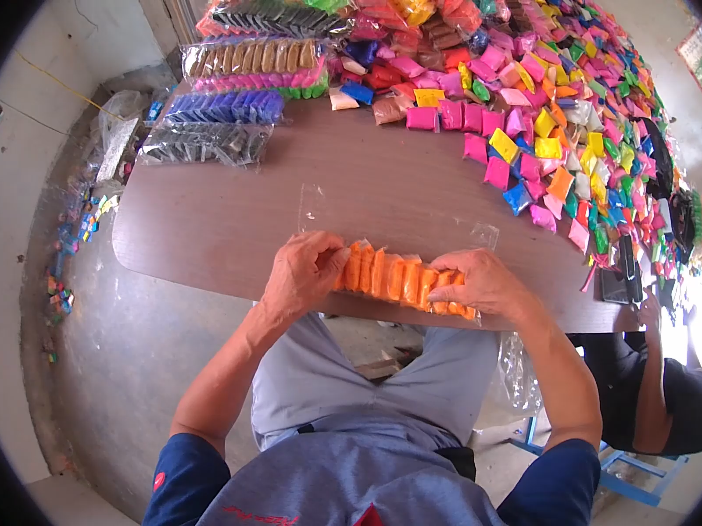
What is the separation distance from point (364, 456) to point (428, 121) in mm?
557

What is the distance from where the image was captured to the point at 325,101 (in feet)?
1.50

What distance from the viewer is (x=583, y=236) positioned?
0.41 meters

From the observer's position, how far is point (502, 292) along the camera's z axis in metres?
0.28

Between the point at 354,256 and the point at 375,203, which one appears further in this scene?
the point at 375,203

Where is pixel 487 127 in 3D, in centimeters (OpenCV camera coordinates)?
(26.7, -27.1, 43.5)

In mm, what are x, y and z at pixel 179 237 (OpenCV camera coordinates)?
(-295, -42, 393)

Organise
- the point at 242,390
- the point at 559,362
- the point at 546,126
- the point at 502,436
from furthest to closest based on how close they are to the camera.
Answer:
the point at 502,436 → the point at 546,126 → the point at 242,390 → the point at 559,362

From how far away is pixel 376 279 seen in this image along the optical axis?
0.35m

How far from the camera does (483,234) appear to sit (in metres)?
0.37

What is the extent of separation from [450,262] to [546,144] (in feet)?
1.16

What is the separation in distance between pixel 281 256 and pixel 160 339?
41.64 inches

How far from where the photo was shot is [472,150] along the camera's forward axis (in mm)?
427

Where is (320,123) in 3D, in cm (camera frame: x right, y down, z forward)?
(-5.8, -25.3, 44.3)

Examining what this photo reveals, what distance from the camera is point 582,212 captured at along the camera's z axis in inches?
16.36

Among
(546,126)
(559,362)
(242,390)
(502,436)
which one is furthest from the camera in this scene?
(502,436)

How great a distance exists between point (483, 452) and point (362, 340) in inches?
31.85

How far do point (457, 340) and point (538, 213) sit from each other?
311 mm

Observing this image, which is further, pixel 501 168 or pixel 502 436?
pixel 502 436

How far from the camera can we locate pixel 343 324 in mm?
1035

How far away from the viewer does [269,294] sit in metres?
0.31

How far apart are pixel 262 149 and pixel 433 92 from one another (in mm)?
331

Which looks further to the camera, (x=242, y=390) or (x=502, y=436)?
(x=502, y=436)
